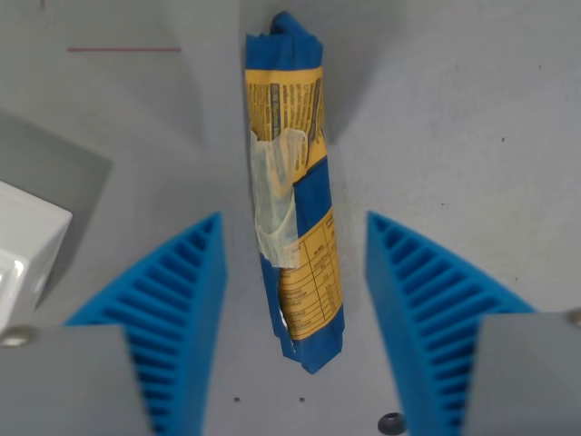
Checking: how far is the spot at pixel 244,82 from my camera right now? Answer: Roughly 228 mm
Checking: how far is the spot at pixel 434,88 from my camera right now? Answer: Roughly 230 mm
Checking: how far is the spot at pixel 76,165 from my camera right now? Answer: Roughly 245 mm
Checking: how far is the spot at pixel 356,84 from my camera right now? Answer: Roughly 229 mm
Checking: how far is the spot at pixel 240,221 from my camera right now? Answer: Roughly 257 mm
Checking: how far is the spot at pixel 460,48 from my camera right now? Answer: Roughly 223 mm
